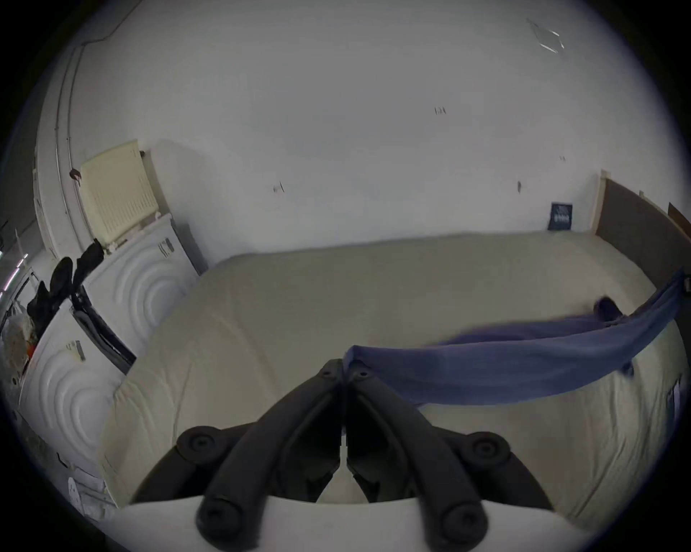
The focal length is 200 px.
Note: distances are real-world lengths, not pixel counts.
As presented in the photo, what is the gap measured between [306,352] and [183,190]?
3.413 ft

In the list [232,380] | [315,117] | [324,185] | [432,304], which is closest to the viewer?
[232,380]

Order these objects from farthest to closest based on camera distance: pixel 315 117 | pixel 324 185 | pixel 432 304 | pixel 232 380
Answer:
pixel 324 185
pixel 315 117
pixel 432 304
pixel 232 380

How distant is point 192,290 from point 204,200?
0.445 meters

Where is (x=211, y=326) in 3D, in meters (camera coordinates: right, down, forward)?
(-0.397, 0.146, 0.511)

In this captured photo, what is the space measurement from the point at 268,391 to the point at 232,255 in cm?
83.8

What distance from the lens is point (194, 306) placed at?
618 millimetres

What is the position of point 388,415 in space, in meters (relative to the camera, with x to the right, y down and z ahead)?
(0.016, 0.051, 0.063)

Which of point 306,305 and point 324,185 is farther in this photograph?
point 324,185

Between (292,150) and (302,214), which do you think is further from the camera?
(302,214)

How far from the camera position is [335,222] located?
31.75 inches

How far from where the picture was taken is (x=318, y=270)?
664 millimetres

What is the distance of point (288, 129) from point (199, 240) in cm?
78.4

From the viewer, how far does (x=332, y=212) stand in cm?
78.4

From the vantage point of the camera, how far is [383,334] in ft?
1.320

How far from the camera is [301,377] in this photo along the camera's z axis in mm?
348

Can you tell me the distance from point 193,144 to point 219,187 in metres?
0.264

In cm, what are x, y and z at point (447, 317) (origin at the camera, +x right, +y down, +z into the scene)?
(21.7, 8.8, 40.0)

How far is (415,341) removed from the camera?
14.54 inches

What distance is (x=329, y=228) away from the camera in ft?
2.705

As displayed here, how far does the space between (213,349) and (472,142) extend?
1043 mm

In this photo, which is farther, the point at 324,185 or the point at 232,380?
the point at 324,185

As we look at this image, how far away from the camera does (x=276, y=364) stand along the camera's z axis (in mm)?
382
